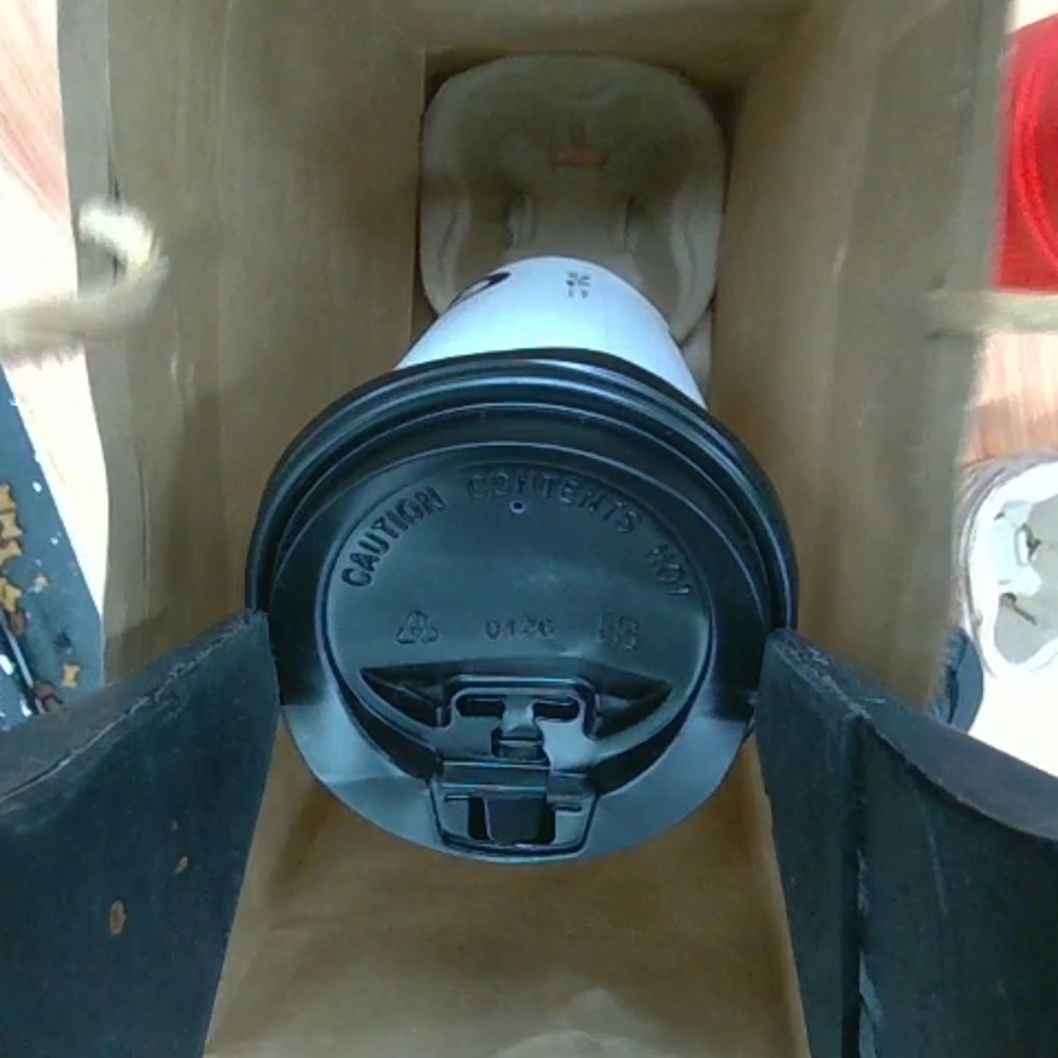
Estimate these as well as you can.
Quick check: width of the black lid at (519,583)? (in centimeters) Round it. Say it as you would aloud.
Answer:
eight centimetres
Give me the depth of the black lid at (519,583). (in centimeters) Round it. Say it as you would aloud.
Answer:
fourteen centimetres
